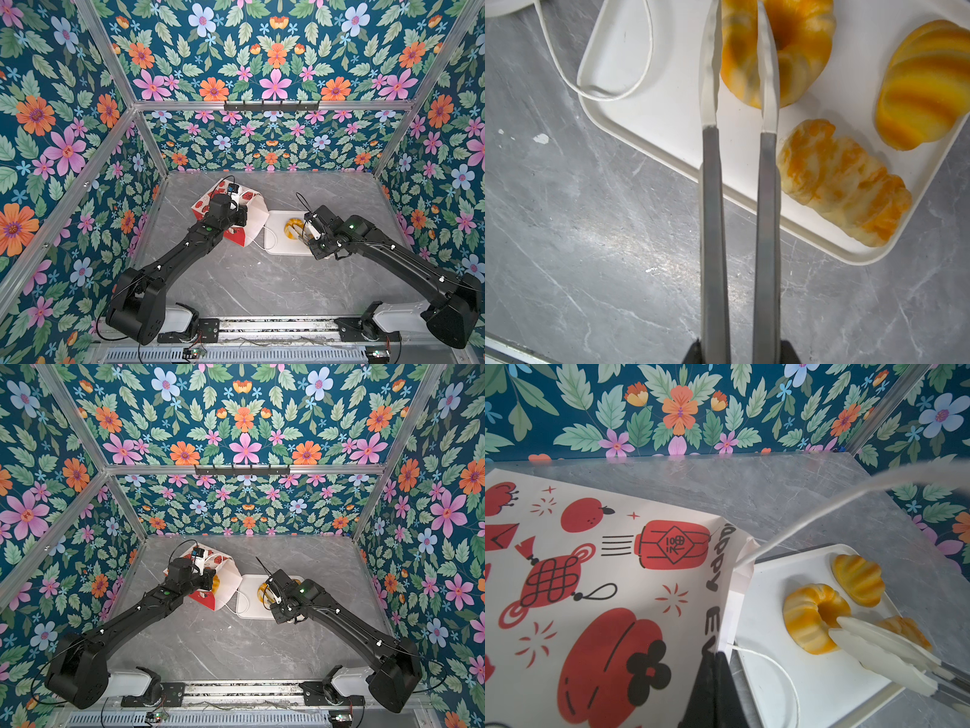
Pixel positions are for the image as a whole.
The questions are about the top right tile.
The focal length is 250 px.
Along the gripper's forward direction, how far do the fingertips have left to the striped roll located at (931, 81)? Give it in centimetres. 13.5 centimetres forward.
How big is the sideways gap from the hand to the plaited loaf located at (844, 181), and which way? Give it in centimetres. About 7.9 centimetres right, I think.
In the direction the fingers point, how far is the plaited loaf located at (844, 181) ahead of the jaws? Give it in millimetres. About 110 millimetres, forward only.
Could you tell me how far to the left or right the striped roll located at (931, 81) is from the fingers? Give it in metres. 0.139 metres right, more or less.
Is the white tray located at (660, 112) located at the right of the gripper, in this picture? nope
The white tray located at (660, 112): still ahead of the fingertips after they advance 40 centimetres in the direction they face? nope
